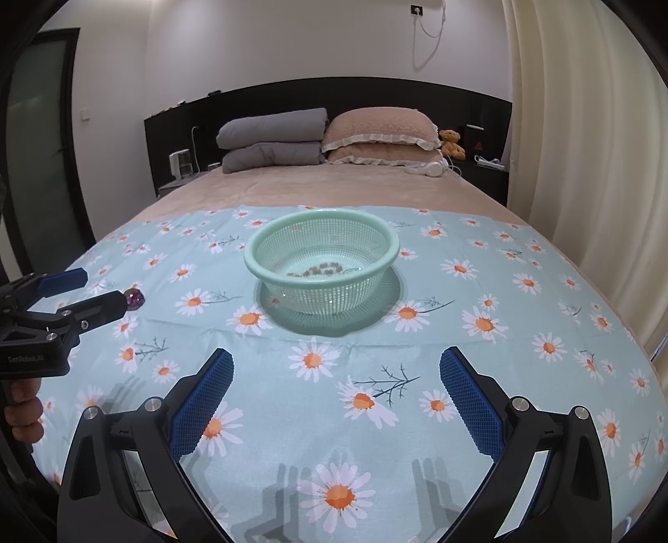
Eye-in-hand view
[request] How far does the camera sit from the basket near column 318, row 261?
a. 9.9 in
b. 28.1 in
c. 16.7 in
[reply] c.
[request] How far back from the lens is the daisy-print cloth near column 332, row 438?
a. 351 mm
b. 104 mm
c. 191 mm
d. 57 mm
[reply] c.
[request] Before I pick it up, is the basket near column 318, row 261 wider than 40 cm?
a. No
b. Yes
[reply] a.
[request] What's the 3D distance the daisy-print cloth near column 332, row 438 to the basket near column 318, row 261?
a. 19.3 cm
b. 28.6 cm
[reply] b.
